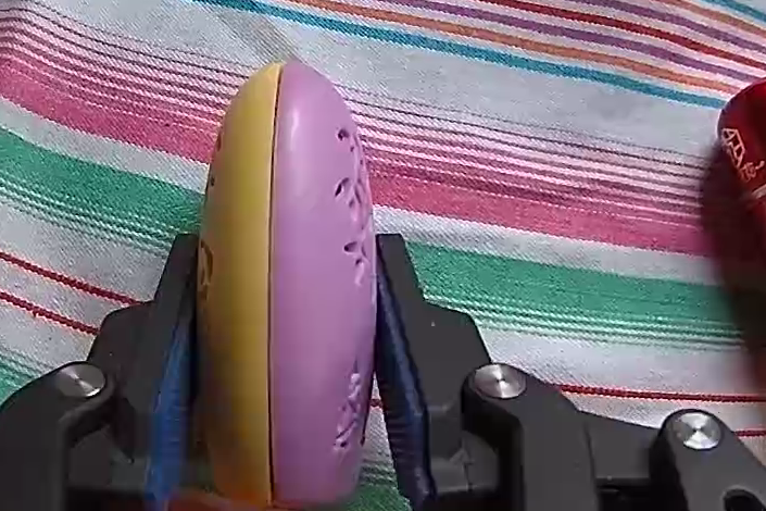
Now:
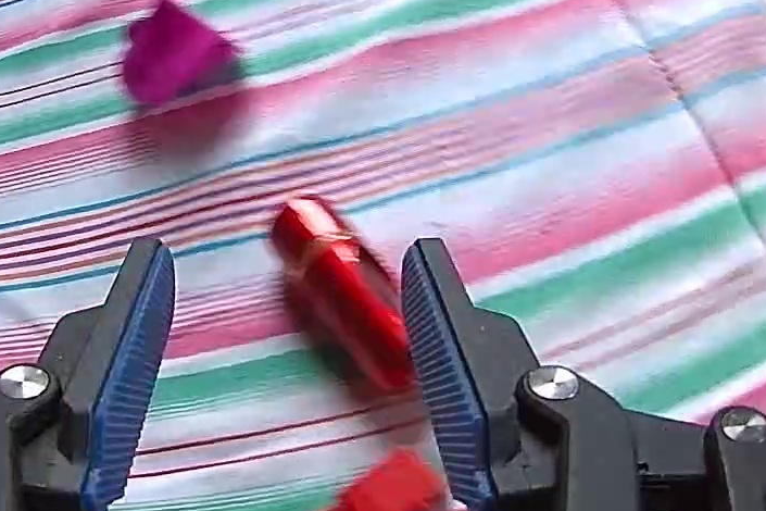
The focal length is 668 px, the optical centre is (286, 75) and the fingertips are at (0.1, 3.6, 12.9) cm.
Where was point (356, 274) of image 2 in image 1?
out of view
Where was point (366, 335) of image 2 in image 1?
out of view
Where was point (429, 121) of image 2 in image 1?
out of view
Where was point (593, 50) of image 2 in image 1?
out of view
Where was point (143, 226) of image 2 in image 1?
[520, 6]
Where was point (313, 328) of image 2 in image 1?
[752, 264]
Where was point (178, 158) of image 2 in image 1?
out of view
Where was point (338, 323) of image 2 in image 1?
out of view
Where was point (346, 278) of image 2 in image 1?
out of view
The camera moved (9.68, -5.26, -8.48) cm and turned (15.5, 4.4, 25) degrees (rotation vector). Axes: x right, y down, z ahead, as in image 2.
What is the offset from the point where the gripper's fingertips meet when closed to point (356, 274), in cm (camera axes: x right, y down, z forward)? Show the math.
Same point in image 1: out of view, so can't triangulate
Depth by eye ≈ 19.0 cm
Right of the camera ≈ 2.1 cm
Down from the camera ≈ 5.8 cm
From the fingertips = (right, down, depth) − fingertips = (2.1, 5.8, 19.0) − (0.1, 3.6, 12.9) = (2.0, 2.2, 6.1) cm
Is that point where the fingertips would close? no
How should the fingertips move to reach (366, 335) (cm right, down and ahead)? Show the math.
Same point in image 1: out of view, so can't triangulate
Depth by eye ≈ 18.2 cm
Right of the camera ≈ 2.3 cm
Down from the camera ≈ 7.5 cm
From the fingertips = (right, down, depth) − fingertips = (2.3, 7.5, 18.2) − (0.1, 3.6, 12.9) = (2.2, 3.9, 5.3) cm
Is that point where the fingertips would close? no
